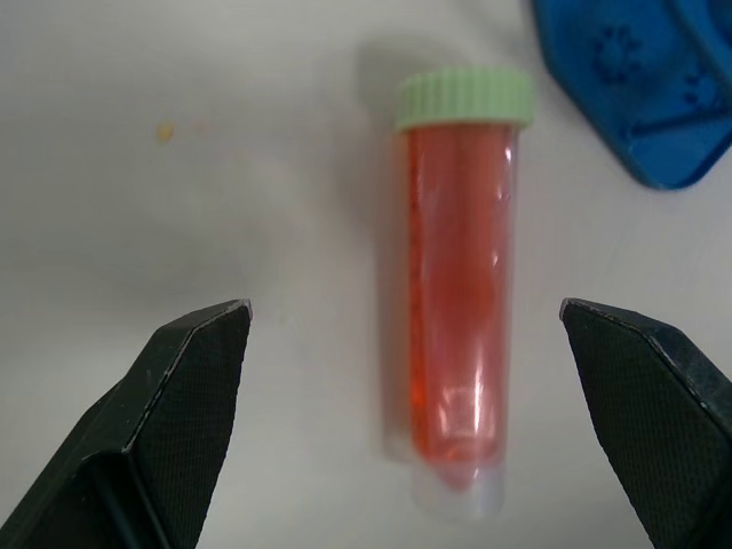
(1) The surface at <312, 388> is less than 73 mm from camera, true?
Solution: No.
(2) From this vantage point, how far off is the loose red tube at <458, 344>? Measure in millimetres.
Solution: Roughly 126 mm.
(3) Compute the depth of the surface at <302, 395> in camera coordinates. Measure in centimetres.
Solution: Its depth is about 13.9 cm.
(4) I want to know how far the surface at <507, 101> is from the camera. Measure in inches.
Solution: About 4.5 in.
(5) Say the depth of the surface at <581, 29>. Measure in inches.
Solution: Estimated at 5.2 in.
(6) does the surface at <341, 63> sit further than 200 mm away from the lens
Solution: No.
